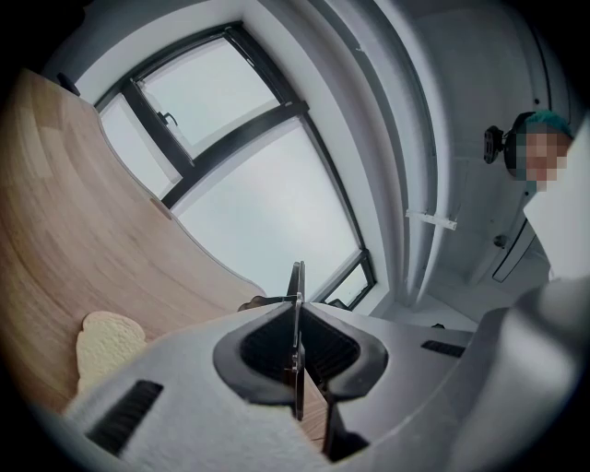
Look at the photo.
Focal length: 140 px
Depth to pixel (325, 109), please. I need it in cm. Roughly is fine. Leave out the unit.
72
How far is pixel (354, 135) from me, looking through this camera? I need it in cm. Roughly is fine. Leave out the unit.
75
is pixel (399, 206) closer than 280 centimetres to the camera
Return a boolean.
true
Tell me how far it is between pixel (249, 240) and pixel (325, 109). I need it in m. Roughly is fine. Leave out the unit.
1.08
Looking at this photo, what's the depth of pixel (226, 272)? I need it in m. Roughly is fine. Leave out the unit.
0.58
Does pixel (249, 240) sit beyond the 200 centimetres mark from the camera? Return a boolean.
false
